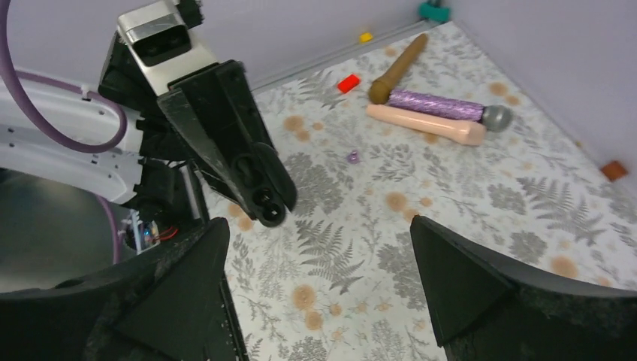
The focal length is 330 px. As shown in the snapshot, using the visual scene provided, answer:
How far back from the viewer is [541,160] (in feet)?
2.017

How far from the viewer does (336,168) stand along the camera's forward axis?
25.59 inches

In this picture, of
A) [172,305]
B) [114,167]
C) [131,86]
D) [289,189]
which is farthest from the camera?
[114,167]

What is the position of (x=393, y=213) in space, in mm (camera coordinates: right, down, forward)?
(133, 53, 596)

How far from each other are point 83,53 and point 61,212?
1.061 ft

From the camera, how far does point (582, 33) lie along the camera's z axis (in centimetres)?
54.2

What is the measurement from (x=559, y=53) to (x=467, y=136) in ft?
0.737

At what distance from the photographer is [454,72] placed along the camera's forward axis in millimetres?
734

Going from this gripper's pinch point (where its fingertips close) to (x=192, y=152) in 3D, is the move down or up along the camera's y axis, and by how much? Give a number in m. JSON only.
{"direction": "up", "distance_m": 0.047}

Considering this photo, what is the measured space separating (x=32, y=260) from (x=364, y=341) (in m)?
0.644

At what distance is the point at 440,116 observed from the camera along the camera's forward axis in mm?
654

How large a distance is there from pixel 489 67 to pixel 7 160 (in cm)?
86.6

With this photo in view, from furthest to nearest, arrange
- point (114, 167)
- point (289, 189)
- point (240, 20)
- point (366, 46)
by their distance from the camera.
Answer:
point (366, 46)
point (240, 20)
point (114, 167)
point (289, 189)

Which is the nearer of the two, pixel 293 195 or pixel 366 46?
pixel 293 195

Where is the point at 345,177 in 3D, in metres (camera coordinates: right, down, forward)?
(0.048, -0.014, 0.640)

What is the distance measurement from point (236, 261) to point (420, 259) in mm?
497

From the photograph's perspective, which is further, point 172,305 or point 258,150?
point 258,150

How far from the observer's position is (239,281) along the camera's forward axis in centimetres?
56.5

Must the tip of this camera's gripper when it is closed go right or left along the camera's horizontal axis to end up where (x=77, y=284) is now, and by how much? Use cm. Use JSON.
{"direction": "left", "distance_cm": 5.6}

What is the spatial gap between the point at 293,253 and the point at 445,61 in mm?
560

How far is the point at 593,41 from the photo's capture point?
1.747ft

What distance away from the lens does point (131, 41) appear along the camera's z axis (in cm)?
22.3

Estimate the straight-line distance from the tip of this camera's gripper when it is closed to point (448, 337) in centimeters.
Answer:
6.8

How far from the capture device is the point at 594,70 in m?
0.548

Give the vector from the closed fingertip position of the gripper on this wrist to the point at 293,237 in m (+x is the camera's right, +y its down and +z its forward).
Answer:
(-0.051, 0.078, 0.444)

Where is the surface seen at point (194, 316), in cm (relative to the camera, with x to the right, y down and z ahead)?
(-4.3, 4.5, 11.0)

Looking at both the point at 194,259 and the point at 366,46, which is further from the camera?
the point at 366,46
